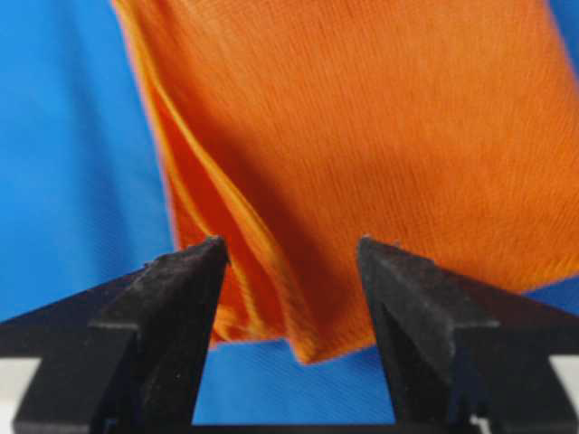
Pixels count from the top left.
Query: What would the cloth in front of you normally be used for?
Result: A cloth like this is normally used for wiping or drying things.
Query: Estimate the distance between the camera and pixel 544,414. Round it.
Result: 7 centimeters
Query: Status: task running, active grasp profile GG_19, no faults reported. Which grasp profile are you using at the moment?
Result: I am using grasp profile GG_19.
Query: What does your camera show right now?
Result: A folded orange cloth lies on a blue surface, with two dark gripper fingers in front of it.
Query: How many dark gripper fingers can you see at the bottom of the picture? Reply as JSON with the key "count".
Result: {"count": 2}
